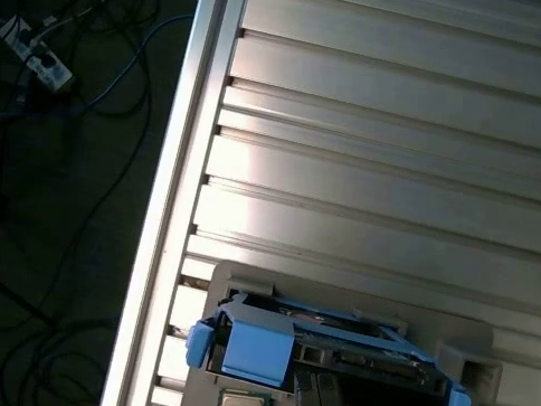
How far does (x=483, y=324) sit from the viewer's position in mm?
326

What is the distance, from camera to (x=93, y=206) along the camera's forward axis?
46.42 inches

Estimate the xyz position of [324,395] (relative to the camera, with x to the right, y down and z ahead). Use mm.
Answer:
(17, 59, 132)

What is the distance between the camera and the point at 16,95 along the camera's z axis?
118.1cm

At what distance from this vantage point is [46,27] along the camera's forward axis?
1208 mm

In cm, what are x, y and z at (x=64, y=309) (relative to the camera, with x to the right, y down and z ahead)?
(-54.3, 28.0, 116.2)

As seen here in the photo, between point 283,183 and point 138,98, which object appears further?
point 138,98

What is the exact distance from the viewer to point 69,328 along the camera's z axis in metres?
1.159

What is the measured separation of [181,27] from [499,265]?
1.101 m

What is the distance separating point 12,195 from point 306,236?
110.7 centimetres

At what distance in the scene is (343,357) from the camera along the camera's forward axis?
7.18 inches

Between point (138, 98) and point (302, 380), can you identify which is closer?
point (302, 380)

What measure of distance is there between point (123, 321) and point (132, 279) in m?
0.033

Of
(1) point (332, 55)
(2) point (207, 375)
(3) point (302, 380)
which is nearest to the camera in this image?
(3) point (302, 380)

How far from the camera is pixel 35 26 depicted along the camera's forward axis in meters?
1.215

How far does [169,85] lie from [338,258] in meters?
0.984

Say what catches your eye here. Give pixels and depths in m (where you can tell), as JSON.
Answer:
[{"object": "ribbed aluminium table", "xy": [429, 119], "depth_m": 0.346}, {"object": "grey holder", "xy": [465, 345]}, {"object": "disk", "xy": [357, 345]}]

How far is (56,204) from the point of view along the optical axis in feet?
3.881
